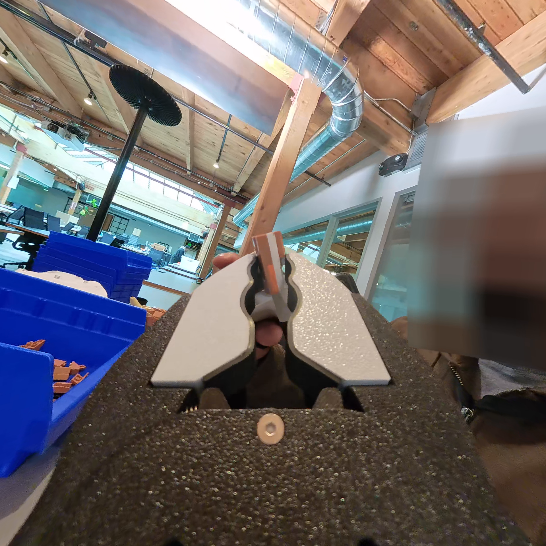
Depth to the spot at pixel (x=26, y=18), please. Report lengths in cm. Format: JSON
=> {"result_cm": 253.5}
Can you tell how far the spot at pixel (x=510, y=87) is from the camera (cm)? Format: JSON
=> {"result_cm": 173.1}
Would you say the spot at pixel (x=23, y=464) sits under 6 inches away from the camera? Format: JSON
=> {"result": false}
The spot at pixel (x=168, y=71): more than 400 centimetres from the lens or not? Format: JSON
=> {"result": false}
